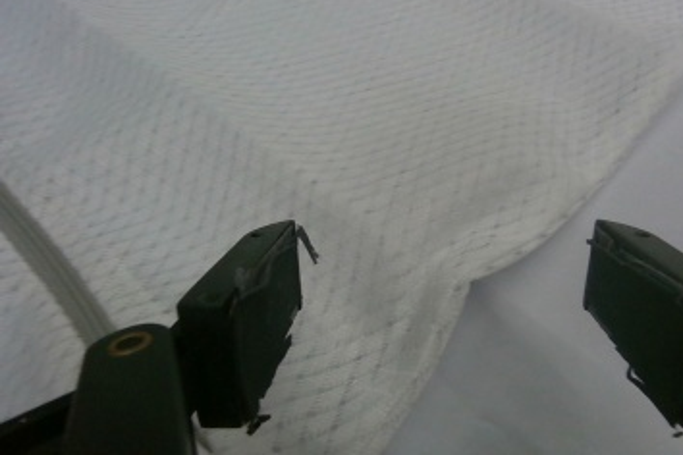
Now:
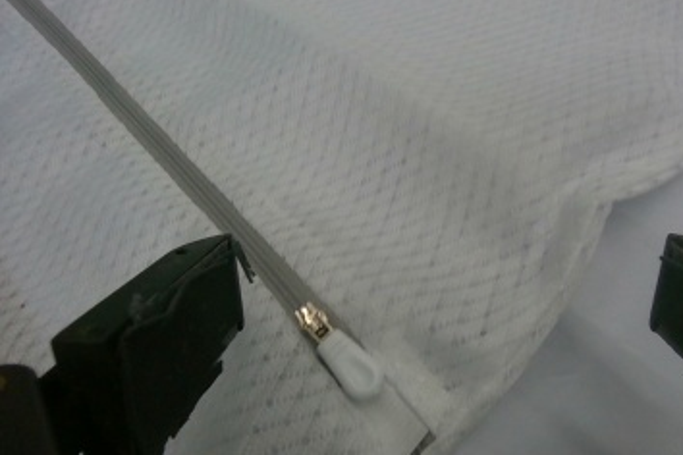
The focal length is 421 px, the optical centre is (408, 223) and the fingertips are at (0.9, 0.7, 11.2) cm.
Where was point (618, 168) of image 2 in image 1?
[485, 238]
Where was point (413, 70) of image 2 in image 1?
[291, 121]
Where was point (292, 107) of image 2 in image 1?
[153, 160]
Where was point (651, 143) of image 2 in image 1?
[520, 210]
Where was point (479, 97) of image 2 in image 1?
[354, 155]
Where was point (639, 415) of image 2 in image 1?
out of view
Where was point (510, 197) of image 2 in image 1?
[375, 270]
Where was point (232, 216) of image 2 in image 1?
[76, 288]
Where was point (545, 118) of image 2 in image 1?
[414, 185]
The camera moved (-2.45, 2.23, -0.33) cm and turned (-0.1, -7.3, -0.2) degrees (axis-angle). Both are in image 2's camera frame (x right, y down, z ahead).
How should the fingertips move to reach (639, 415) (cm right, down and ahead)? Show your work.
In image 1: out of view, so can't triangulate
Depth ~ 12.2 cm
Right of the camera = (x - centre x) * depth / focal length = (639 - 408) * 12.2 / 421 = 6.7 cm
Down from the camera = (y - centre y) * depth / focal length = (415 - 223) * 12.2 / 421 = 5.6 cm
Offset = (right, down, depth) - fingertips = (6.7, 5.6, 12.2) - (0.9, 0.7, 11.2) = (5.8, 4.9, 1.0) cm
Would closing now pinch that exact spot? no
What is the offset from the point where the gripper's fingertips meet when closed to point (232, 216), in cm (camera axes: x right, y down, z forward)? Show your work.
In image 1: (76, 288)
Lens distortion: small
Corrected for the turn = (76, 288) rotated by (0.1, 7.3, 0.2) degrees = (155, 281)
Disparity in x = 155 - 232 = -77 px
Pixels from centre = 155 - 408 = -253 px
Depth = (focal length * move right - pixels from centre * move ahead) / disparity = (421 * (-2.45) - (-253) * (-0.33)) / (-77) = (-1031.45 - 83.49) / (-77) = -1114.94 / (-77) = 14.5 cm
Right of the camera = (x - centre x) * depth / focal length = (232 - 408) * 14.5 / 421 = -6.1 cm
Down from the camera = (y - centre y) * depth / focal length = (216 - 223) * 14.5 / 421 = -0.2 cm
Offset = (right, down, depth) - fingertips = (-6.1, -0.2, 14.5) - (0.9, 0.7, 11.2) = (-7.0, -0.9, 3.3) cm
Would closing now pinch that exact spot? no
